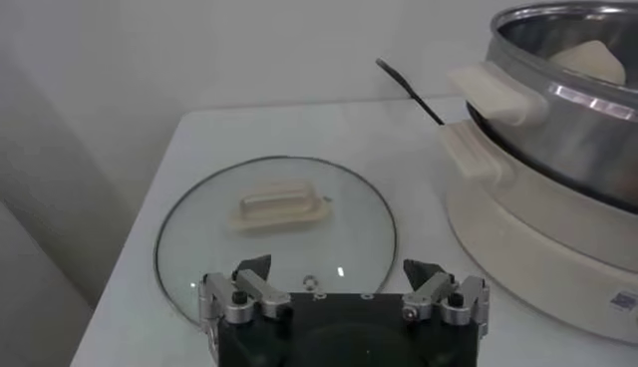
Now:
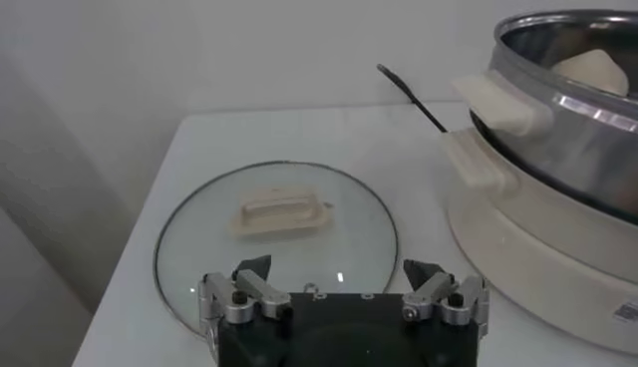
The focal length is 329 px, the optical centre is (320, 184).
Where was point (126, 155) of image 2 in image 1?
[125, 152]
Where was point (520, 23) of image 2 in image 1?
[517, 15]
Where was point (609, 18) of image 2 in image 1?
[605, 9]
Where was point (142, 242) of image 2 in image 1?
[141, 237]
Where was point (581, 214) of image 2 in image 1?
[578, 204]
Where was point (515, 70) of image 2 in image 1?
[512, 60]
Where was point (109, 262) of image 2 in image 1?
[110, 260]
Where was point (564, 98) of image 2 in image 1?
[560, 87]
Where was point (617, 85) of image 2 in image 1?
[614, 74]
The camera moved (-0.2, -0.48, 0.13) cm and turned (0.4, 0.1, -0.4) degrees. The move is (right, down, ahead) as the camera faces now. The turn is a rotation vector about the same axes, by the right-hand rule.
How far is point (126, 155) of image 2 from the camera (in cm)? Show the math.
Same point in image 1: (125, 152)
Lens distortion: small
Corrected for the turn = (125, 152) rotated by (-0.4, -0.1, 0.4) degrees = (125, 153)
Disparity in y = 153 - 155 = -2 px, too small to triangulate
Estimated depth ≈ 64.2 cm
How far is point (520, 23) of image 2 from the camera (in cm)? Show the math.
Same point in image 1: (517, 15)
Lens distortion: small
Corrected for the turn = (517, 15) rotated by (-0.4, -0.1, 0.4) degrees = (517, 19)
Disparity in y = 19 - 23 = -4 px, too small to triangulate
Estimated depth ≈ 32.9 cm
